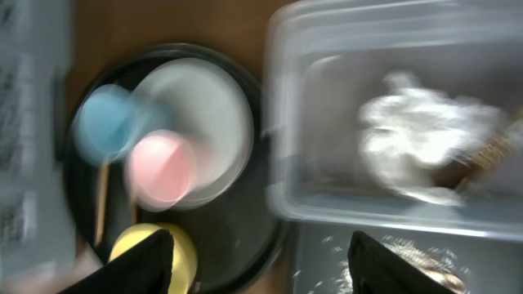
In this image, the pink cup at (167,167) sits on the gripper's left.
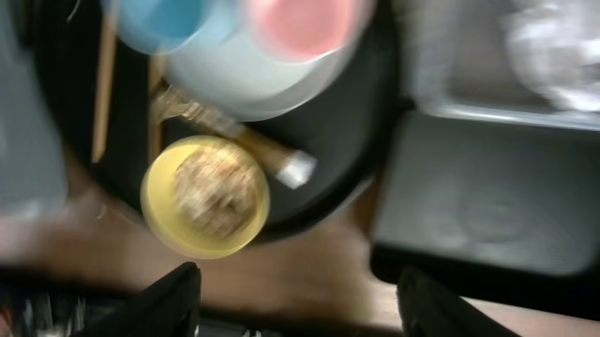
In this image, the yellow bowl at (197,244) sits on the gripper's left.
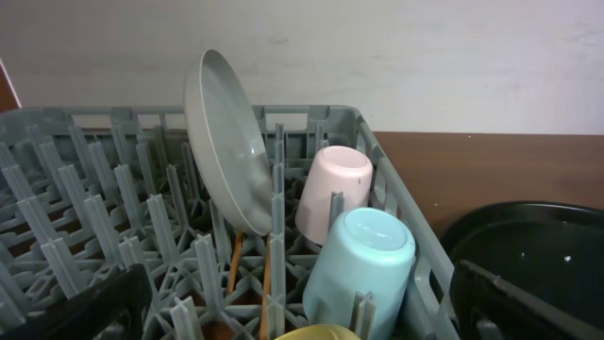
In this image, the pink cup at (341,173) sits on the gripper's right.
